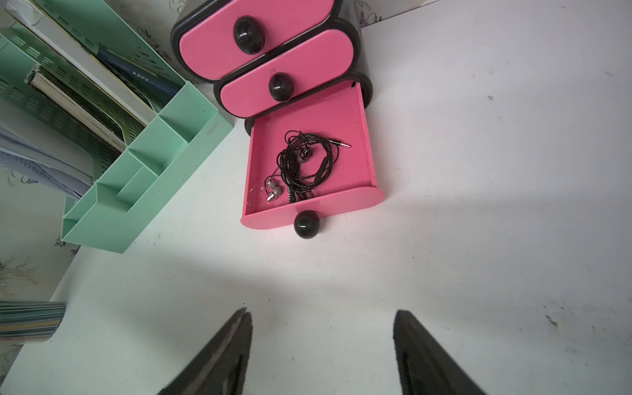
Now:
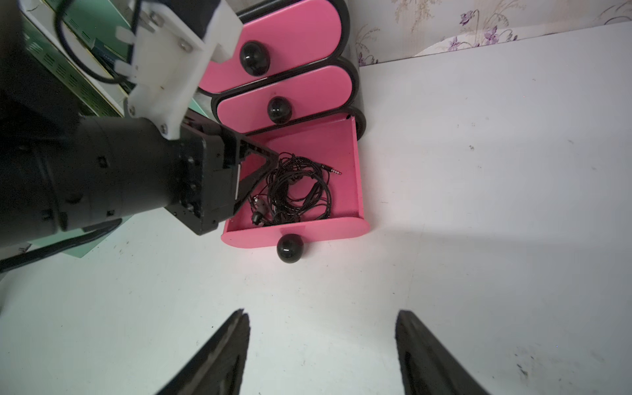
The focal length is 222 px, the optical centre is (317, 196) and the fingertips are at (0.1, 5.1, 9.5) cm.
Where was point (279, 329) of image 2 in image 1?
[304, 300]
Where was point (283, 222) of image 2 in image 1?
[297, 200]
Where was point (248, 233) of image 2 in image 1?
[265, 214]
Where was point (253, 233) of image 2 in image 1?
[270, 214]
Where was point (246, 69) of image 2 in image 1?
[242, 48]
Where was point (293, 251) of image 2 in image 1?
[309, 227]
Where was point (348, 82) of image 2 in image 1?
[349, 46]
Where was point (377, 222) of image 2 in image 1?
[391, 189]
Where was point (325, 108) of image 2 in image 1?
[327, 78]
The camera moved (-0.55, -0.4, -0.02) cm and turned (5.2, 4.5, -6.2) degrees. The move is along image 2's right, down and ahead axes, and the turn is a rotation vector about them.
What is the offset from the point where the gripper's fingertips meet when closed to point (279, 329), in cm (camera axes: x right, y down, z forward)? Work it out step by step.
In image 1: (304, 300)
Lens distortion: small
With the camera's turn undone = (304, 300) rotated by (-5.2, -4.5, 6.2) degrees = (272, 324)
Parallax in x = 272 − 279 = -7 px, too small to triangulate
Depth by eye ≈ 23.2 cm
Right of the camera ≈ -4.0 cm
Down from the camera ≈ 13.0 cm
Offset = (right, down, depth) − fingertips = (-4.0, 13.0, 23.2) − (0.1, 5.1, 9.5) = (-4.1, 7.9, 13.7) cm
Between the fingers? no
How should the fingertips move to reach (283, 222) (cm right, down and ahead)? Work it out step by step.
In image 1: (297, 200)
Lens distortion: small
With the camera's turn undone = (297, 200) rotated by (-5.2, -4.5, 6.2) degrees = (278, 217)
Parallax in x = 278 − 283 = -5 px, too small to triangulate
Depth by eye ≈ 28.1 cm
Right of the camera ≈ -4.4 cm
Down from the camera ≈ 3.1 cm
Offset = (right, down, depth) − fingertips = (-4.4, 3.1, 28.1) − (0.1, 5.1, 9.5) = (-4.5, -2.0, 18.6) cm
Between the fingers? no
